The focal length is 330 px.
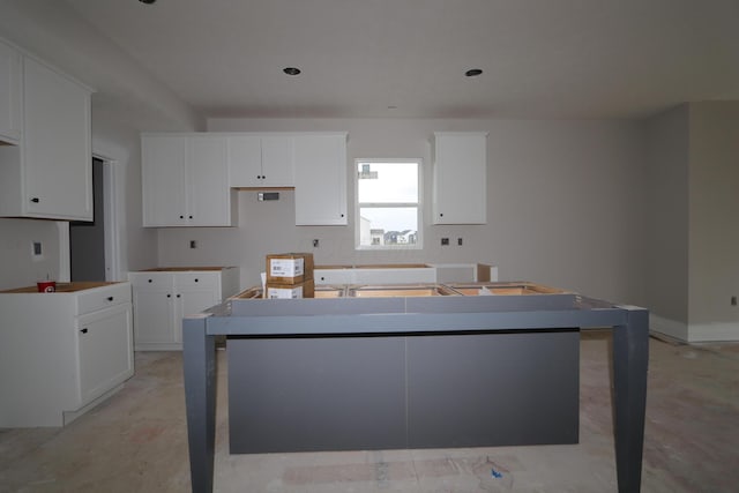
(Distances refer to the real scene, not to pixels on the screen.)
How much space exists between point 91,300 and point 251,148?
2.18m

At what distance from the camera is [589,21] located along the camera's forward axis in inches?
91.4

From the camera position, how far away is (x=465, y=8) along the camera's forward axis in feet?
7.13

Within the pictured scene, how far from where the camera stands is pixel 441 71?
119 inches

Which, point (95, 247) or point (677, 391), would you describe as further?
point (95, 247)

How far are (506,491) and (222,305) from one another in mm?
1615

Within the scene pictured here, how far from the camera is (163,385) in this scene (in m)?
2.81

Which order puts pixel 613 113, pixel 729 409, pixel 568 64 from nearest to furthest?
pixel 729 409 → pixel 568 64 → pixel 613 113

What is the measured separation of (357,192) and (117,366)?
2967 mm

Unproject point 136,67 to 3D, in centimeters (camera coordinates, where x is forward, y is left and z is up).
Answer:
(282, 197, 151)

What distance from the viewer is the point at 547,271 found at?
438 cm

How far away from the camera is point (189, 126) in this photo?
3.69 m

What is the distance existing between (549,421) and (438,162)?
2.88m

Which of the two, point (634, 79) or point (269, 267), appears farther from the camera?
point (634, 79)

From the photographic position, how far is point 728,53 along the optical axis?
2.77 meters

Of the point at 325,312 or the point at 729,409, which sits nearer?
the point at 325,312

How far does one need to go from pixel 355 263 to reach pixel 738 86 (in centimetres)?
443

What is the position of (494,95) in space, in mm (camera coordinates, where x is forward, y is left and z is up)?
(3545, -1334, 1611)

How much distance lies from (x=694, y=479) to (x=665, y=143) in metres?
3.95

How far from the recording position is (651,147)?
4.28 m

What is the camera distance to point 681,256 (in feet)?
12.8

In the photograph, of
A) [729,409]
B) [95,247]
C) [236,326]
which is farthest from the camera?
[95,247]

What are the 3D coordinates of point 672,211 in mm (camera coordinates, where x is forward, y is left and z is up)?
(4008, -3649, 417)
